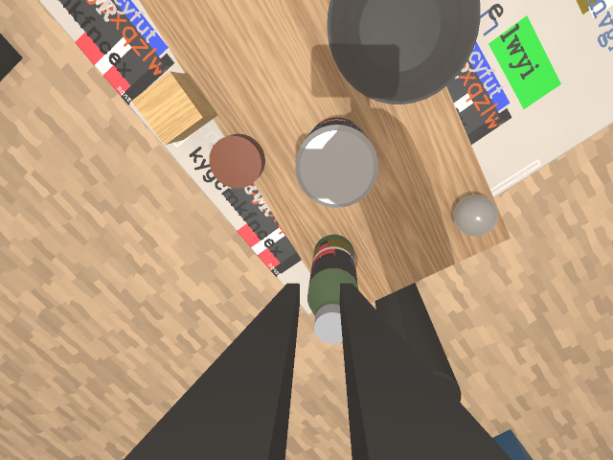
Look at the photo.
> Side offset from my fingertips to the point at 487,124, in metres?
I'd say 0.177 m right.
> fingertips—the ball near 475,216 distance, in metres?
About 0.303 m.
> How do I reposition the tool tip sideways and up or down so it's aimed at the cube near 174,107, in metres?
0.137 m left and 0.068 m up should do it.
